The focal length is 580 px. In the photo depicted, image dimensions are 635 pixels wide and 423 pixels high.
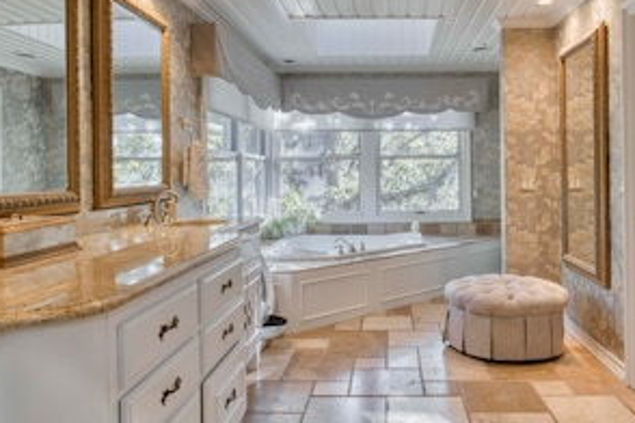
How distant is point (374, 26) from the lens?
5.29 meters

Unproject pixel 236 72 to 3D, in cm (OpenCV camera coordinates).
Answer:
(-57, -105, 437)

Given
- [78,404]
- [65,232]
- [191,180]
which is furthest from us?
[191,180]

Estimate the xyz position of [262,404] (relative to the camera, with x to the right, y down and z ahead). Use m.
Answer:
(-0.25, 0.97, 3.08)

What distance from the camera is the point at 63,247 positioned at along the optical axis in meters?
2.16

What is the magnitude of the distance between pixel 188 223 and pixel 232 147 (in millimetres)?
1963

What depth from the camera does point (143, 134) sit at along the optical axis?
310 centimetres

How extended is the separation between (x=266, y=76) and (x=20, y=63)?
3367mm

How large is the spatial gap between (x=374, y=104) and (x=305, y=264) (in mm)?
2107

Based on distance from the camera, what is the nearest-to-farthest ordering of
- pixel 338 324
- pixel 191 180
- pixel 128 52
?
pixel 128 52, pixel 191 180, pixel 338 324

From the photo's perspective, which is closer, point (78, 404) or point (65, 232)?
point (78, 404)

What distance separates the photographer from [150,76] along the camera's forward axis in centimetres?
315

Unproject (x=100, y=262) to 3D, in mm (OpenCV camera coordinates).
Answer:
(-664, 151, 1937)

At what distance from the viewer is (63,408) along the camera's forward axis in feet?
4.35

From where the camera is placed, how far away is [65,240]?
7.22 feet

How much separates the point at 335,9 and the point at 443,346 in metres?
2.41

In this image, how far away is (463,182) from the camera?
6098mm

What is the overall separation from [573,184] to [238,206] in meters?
2.88

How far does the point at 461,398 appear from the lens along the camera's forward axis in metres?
3.01

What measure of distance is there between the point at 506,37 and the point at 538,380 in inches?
99.2

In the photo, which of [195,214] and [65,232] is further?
[195,214]

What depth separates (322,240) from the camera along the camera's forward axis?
598cm

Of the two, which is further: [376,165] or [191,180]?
[376,165]
